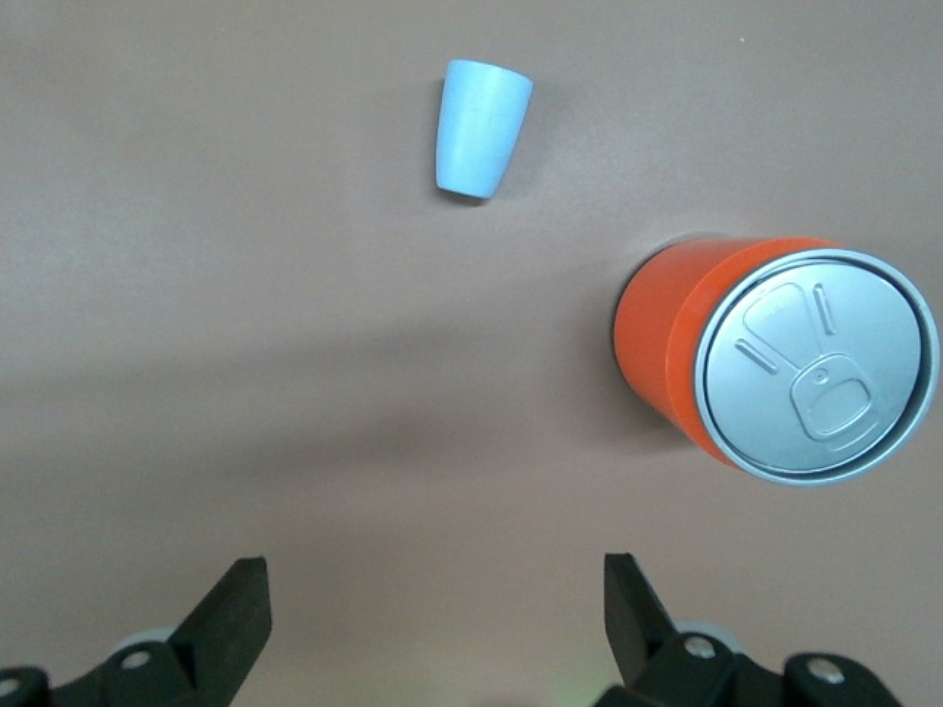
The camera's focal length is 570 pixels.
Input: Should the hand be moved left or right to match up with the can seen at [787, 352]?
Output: Right
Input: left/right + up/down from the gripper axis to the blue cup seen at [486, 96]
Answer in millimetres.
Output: Right by 24 mm; up by 241 mm
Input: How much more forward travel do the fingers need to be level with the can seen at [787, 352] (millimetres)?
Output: 221 mm
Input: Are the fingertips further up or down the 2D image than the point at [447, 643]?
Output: Up
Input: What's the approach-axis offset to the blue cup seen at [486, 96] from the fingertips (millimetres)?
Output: 346 mm
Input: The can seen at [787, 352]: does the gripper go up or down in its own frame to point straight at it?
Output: Up
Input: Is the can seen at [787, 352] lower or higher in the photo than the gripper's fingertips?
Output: Higher
